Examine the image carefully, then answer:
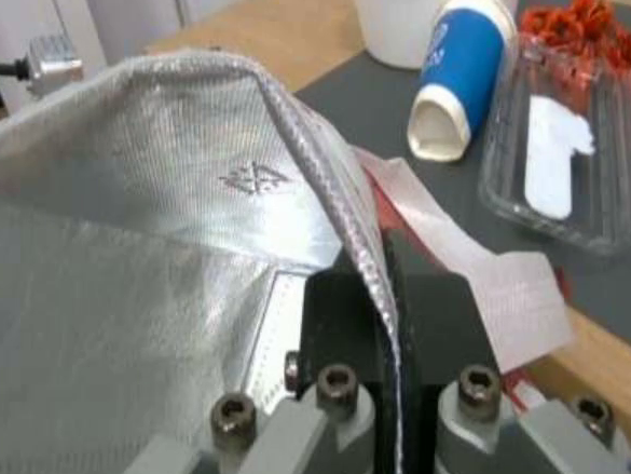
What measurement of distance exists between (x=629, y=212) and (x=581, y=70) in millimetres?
148

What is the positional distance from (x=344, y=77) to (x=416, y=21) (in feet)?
0.340

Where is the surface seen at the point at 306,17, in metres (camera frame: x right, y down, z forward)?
(-0.013, -0.257, 0.820)

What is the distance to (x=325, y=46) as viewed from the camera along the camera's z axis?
0.735 meters

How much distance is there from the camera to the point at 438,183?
443 millimetres

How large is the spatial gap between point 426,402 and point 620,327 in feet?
0.919

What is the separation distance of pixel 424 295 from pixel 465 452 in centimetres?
3.4

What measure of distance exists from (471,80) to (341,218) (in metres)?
0.365

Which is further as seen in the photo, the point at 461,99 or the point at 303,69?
the point at 303,69

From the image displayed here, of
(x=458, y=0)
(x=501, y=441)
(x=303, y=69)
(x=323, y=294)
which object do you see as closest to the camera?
(x=501, y=441)

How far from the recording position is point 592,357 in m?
0.304

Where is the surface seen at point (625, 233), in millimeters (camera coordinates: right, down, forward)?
(202, -2, 334)

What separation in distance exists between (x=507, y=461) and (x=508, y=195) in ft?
0.979

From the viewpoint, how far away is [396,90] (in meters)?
0.575

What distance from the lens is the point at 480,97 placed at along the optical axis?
0.451m

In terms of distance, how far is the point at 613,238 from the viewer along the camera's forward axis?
33.3 cm

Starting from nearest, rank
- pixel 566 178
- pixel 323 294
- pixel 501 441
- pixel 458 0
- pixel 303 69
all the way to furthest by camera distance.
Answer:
1. pixel 501 441
2. pixel 323 294
3. pixel 566 178
4. pixel 458 0
5. pixel 303 69

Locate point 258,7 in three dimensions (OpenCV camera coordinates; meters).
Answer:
(-0.098, -0.296, 0.903)

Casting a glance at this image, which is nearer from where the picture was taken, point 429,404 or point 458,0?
point 429,404

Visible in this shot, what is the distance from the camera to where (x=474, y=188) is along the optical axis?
16.99 inches

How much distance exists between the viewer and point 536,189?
14.57 inches

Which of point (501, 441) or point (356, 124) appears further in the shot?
point (356, 124)

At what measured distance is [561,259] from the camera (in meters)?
0.358
